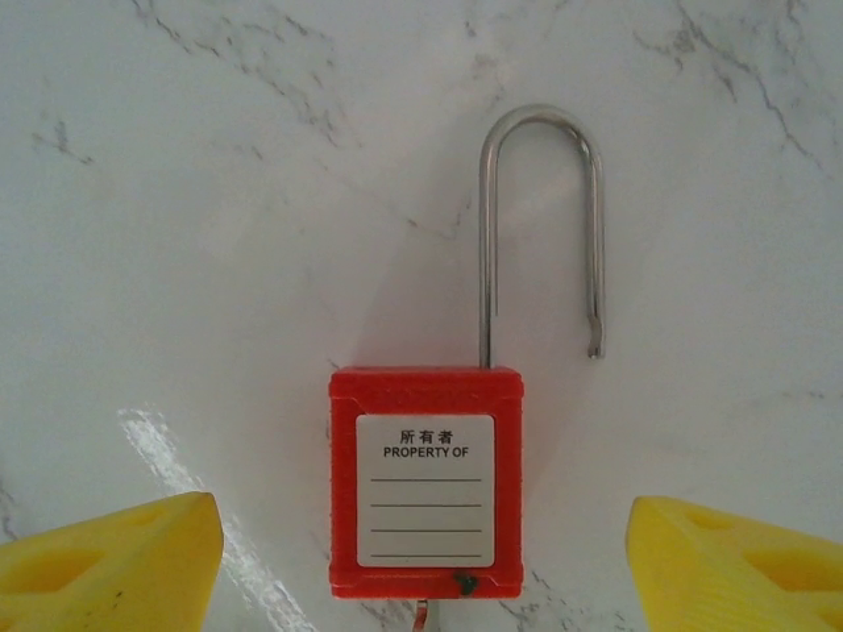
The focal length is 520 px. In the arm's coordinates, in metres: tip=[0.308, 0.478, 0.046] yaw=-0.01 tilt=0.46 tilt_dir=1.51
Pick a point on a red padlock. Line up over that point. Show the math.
Red padlock: pixel (426, 437)
Spot straight below the gripper: (423, 502)
Gap right in the picture ≈ 0.001 m
Gap up in the picture ≈ 0.013 m
Picture right, in the arm's axes = (cos(yaw), sin(yaw)) = (cos(-0.01), sin(-0.01)) = (1.000, -0.010)
Picture up, in the arm's axes = (-sin(yaw), cos(yaw)) = (0.010, 1.000)
Move = gap right × picture right + gap up × picture up = 0.001 × (1.000, -0.010) + 0.013 × (0.010, 1.000) = (0.001, 0.013) m
New position = tip + move = (0.308, 0.478) + (0.001, 0.013) = (0.309, 0.491) m
Distance to move = √(0.001² + 0.013²) = 0.013 m
Lined up already (within 0.02 m)? 0.013 < 0.02, so yes
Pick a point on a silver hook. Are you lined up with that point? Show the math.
Silver hook: pixel (524, 115)
Spot straight below the gripper: (423, 502)
Gap right in the picture ≈ 0.024 m
Gap up in the picture ≈ 0.084 m
Picture right, in the arm's axes = (cos(yaw), sin(yaw)) = (cos(-0.01), sin(-0.01)) = (1.000, -0.010)
Picture up, in the arm's axes = (-sin(yaw), cos(yaw)) = (0.010, 1.000)
Move = gap right × picture right + gap up × picture up = 0.024 × (1.000, -0.010) + 0.084 × (0.010, 1.000) = (0.025, 0.084) m
New position = tip + move = (0.308, 0.478) + (0.025, 0.084) = (0.333, 0.562) m
Distance to move = √(0.025² + 0.084²) = 0.088 m
Lined up (within 0.02 m)? 0.088 ≥ 0.02, so no
